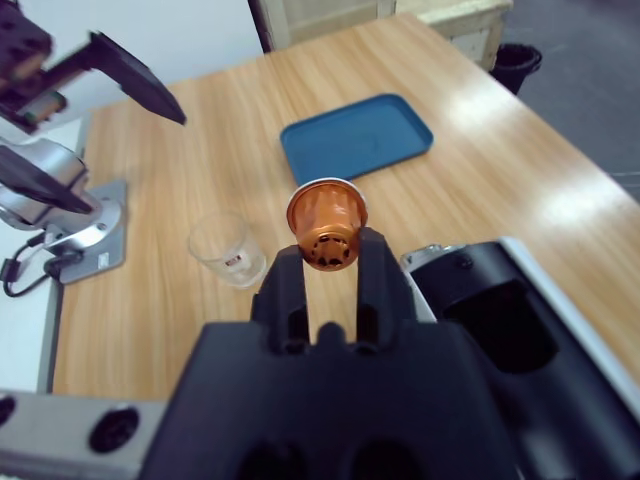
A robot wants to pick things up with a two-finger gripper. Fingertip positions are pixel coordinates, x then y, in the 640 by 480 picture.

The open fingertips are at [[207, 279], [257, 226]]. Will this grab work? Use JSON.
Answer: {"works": true}

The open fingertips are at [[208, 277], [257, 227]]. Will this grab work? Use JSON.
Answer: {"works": true}

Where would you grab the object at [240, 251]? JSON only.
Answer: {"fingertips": [[206, 276], [259, 234]]}

